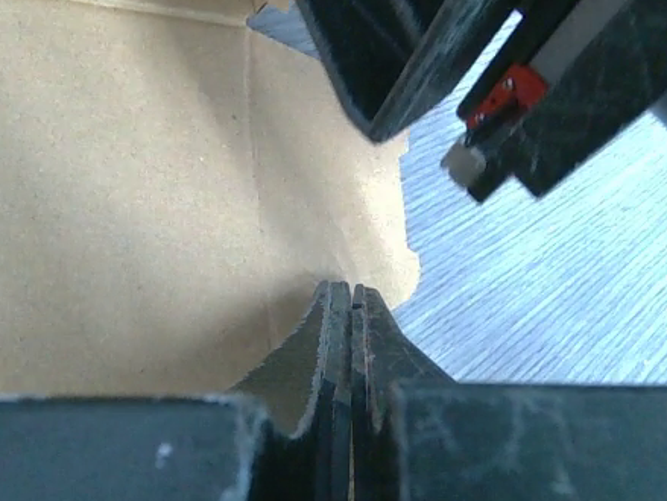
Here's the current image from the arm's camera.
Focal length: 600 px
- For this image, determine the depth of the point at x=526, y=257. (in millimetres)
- roughly 198 mm
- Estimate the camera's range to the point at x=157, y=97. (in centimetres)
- roughly 14.1 cm
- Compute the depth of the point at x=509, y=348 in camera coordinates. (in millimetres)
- roughly 187 mm
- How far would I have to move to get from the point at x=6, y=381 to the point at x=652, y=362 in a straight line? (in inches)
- roughly 8.5 in
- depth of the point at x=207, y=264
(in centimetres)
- roughly 14.1 cm
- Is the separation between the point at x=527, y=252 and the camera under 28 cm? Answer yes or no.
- yes
